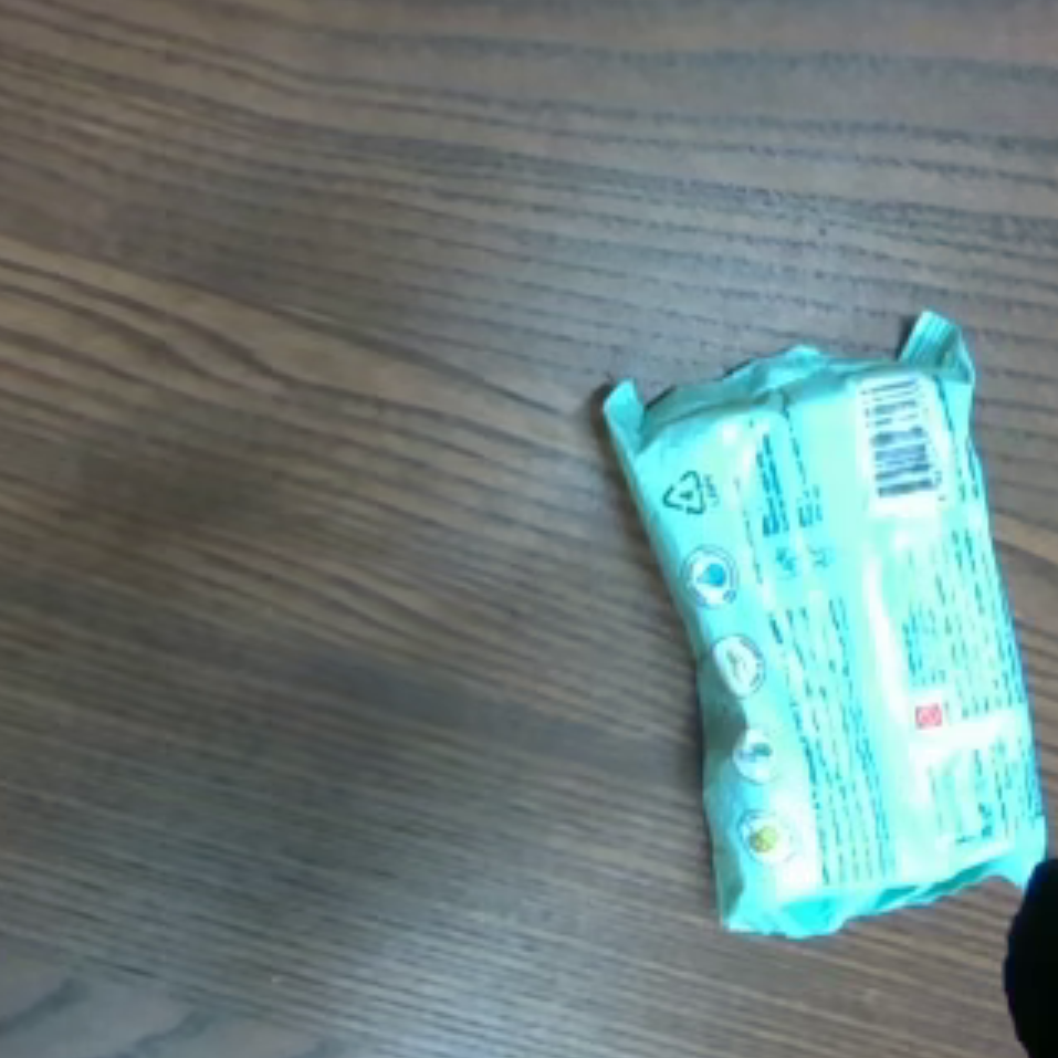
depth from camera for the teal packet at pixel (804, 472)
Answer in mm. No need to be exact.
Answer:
Around 223 mm
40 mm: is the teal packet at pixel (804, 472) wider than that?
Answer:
Yes
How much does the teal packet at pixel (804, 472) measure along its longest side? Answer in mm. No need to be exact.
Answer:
Around 121 mm
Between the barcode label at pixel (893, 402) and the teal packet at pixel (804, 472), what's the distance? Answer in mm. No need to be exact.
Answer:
Around 24 mm
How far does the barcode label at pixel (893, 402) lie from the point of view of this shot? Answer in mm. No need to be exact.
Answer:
Around 224 mm
